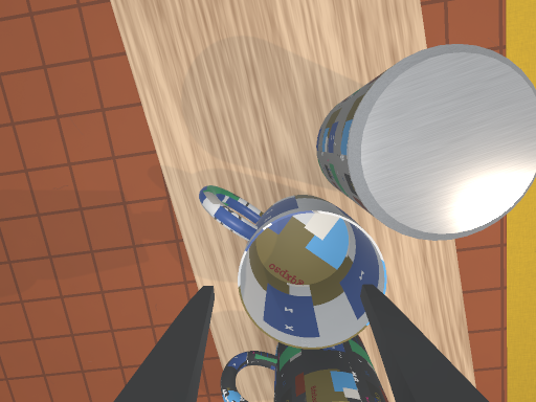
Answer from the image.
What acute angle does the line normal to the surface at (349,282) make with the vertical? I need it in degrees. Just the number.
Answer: 87
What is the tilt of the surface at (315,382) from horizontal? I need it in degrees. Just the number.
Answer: 90
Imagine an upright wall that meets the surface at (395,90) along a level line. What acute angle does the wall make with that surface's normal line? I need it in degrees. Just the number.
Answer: 0
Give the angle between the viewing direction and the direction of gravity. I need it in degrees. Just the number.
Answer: 11
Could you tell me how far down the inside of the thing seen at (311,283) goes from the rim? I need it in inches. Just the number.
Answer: 2.8
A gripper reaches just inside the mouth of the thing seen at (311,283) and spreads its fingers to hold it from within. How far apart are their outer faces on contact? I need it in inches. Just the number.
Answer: 3.0
